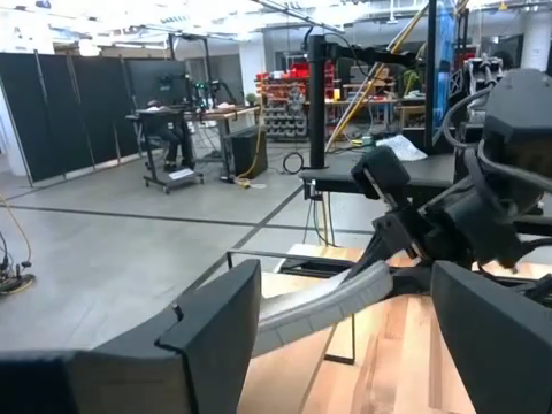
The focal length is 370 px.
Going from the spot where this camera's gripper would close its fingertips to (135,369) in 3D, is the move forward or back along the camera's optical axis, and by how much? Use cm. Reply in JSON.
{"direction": "back", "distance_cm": 6.1}

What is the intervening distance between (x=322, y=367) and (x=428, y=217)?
1.230ft

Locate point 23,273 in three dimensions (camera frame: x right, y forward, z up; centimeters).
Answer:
(-184.1, 290.5, -48.7)

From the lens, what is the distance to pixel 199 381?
0.211 ft

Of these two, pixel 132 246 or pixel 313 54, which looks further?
pixel 132 246

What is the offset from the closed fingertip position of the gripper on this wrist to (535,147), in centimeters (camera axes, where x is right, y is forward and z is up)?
(17.1, 15.0, 6.4)

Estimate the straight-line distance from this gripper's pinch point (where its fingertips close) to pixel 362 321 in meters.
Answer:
0.619

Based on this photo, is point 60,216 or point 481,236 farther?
point 60,216

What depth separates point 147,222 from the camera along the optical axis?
375.5cm

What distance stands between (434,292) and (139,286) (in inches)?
107.71

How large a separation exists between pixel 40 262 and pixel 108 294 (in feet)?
2.989

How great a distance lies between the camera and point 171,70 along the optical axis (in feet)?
15.012

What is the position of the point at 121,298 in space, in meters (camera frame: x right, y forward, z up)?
(-0.986, 2.490, -0.589)

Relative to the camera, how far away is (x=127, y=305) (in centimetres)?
241.2

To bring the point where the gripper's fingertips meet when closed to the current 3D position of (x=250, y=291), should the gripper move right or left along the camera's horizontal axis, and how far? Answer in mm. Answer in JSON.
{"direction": "left", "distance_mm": 27}

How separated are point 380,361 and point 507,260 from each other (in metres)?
0.388

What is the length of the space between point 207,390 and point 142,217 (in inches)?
158.58

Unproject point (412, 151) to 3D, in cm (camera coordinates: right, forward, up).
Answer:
(45.2, 119.5, 18.5)

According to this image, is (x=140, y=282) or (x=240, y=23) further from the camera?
(x=240, y=23)

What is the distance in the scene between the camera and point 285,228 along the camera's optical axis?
130.54 inches

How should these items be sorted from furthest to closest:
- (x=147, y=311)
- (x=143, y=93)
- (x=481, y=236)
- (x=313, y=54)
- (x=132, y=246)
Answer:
(x=143, y=93) > (x=132, y=246) > (x=147, y=311) > (x=313, y=54) > (x=481, y=236)

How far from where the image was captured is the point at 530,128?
24.7 centimetres

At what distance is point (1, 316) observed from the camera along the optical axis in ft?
7.915

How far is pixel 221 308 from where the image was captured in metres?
0.075

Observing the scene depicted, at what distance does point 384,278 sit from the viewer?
292mm

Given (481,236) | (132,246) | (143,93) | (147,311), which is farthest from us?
(143,93)

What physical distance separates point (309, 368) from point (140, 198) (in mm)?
4401
